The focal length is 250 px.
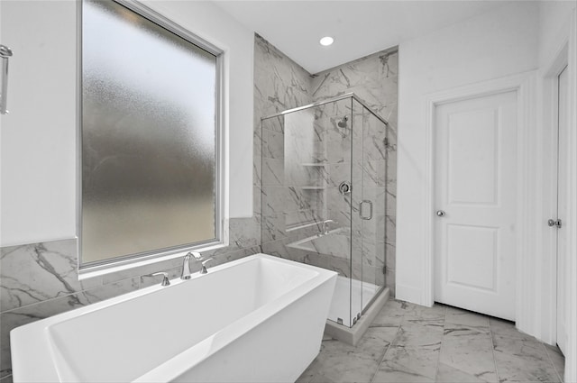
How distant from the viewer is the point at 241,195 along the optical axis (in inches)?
92.5

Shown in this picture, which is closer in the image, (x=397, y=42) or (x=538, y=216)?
(x=538, y=216)

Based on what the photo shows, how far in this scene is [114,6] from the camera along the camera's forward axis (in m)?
1.64

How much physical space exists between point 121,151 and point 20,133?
0.49 meters

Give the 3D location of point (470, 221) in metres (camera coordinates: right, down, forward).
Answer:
(1.73, 0.28, 2.41)

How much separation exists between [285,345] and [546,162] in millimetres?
2315

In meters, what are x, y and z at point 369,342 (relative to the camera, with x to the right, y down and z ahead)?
(0.62, 1.17, 1.95)

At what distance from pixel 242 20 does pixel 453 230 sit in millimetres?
2840

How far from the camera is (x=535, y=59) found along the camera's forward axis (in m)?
2.04

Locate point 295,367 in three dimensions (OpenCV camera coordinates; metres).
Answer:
(0.04, 1.02, 1.47)

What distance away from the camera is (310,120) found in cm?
229

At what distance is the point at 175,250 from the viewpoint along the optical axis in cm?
194

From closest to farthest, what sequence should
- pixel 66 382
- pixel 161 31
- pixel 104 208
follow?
pixel 66 382
pixel 104 208
pixel 161 31

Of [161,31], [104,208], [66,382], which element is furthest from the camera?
[161,31]

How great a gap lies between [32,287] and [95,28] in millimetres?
1505

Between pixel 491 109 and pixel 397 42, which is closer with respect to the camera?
pixel 491 109

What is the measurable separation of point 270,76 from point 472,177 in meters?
2.25

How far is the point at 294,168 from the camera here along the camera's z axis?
2410 millimetres

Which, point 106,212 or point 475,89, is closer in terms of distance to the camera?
point 106,212

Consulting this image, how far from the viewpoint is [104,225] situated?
1589 millimetres

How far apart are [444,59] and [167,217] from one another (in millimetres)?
2905

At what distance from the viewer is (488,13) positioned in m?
2.24

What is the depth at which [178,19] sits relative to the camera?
1869 mm
